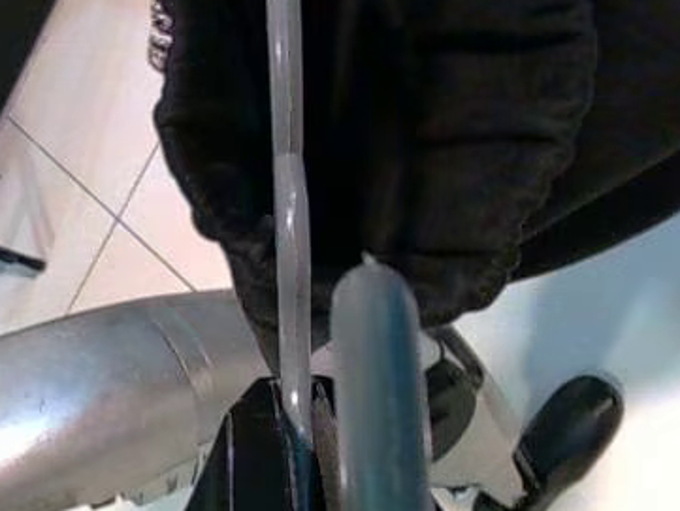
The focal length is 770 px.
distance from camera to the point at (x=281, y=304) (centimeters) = 10
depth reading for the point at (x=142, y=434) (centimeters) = 32
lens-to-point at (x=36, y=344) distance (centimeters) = 32
